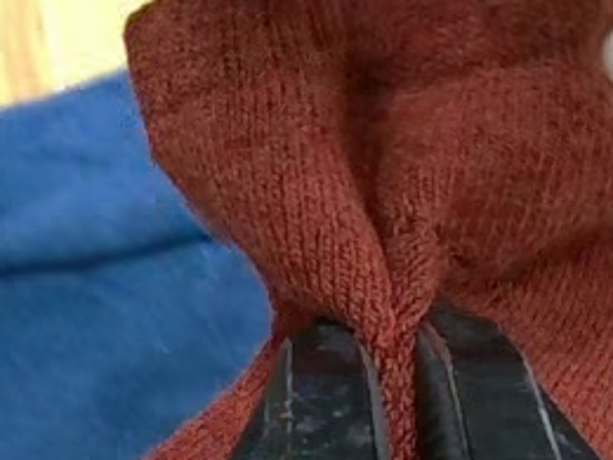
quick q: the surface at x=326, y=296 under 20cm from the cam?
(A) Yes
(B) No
(A) Yes
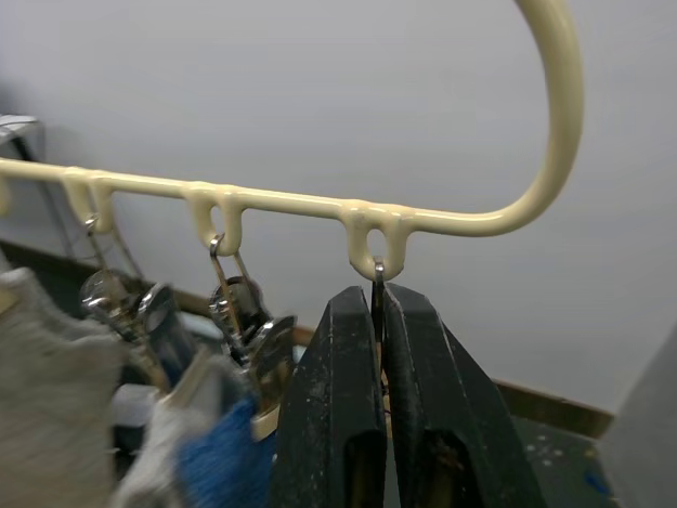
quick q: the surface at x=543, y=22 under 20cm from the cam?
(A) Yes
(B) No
(A) Yes
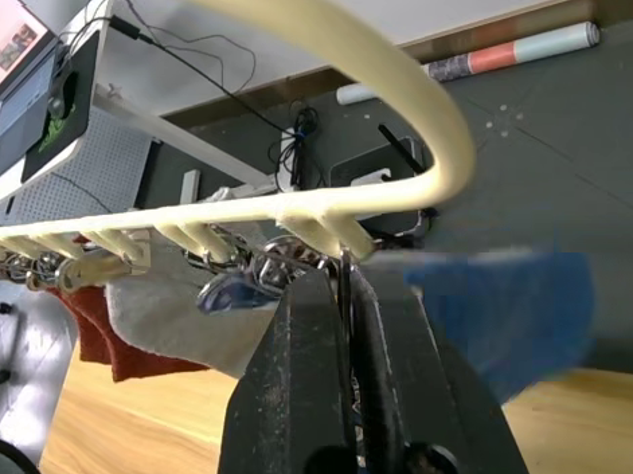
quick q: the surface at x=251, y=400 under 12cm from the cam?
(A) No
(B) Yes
(B) Yes
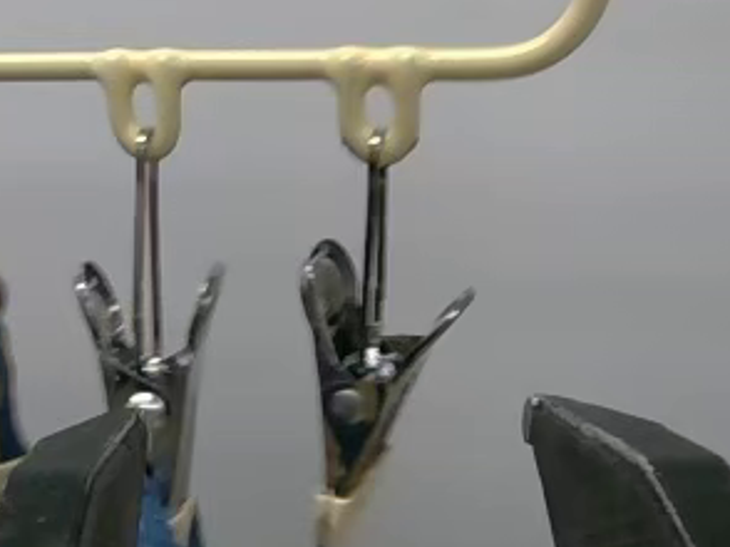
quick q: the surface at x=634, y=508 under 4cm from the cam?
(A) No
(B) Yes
(A) No
